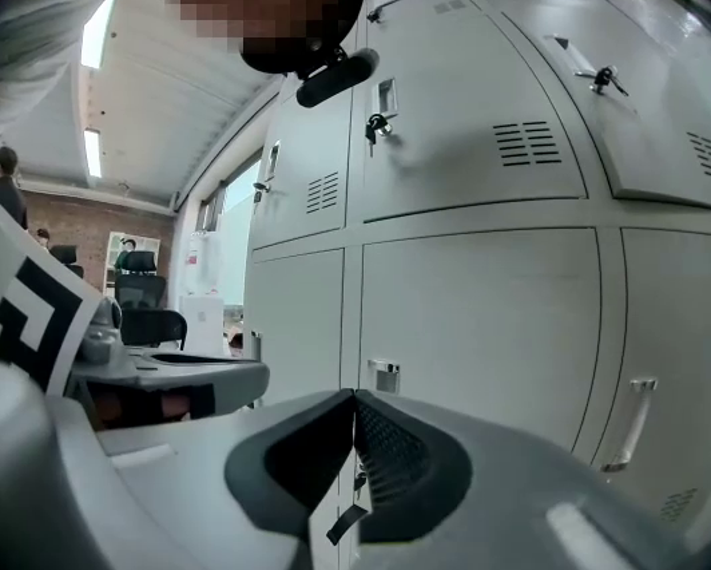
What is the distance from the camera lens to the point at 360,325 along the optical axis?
0.825ft

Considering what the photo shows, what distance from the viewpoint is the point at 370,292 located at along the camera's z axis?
246 mm

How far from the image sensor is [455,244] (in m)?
0.194

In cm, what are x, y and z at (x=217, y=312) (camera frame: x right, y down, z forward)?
(-93.9, 18.0, 121.3)

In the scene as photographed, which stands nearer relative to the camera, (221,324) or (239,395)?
(239,395)

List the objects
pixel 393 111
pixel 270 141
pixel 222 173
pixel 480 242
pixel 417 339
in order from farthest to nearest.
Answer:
pixel 222 173 > pixel 270 141 > pixel 393 111 > pixel 417 339 > pixel 480 242

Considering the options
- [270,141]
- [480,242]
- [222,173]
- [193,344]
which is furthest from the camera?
[222,173]

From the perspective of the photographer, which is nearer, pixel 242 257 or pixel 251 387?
pixel 251 387

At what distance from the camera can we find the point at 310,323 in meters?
0.300

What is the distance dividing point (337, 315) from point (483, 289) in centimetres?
18.1

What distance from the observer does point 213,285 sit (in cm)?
122.9

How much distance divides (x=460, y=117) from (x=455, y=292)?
0.709 ft

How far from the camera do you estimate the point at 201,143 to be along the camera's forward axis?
202.4 centimetres

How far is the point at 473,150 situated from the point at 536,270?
14.6 centimetres

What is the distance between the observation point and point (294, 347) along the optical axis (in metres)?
0.319

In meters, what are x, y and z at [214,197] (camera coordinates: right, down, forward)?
(-2.345, -1.472, 2.846)

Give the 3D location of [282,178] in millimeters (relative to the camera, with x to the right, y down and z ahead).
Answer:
(-150, -219, 379)

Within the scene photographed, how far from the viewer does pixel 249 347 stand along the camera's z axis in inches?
15.93

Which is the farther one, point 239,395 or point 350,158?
point 350,158

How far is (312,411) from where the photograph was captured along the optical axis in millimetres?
78

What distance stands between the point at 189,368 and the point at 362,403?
0.327 feet

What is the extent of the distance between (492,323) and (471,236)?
0.088m

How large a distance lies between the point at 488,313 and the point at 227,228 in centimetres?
283.8
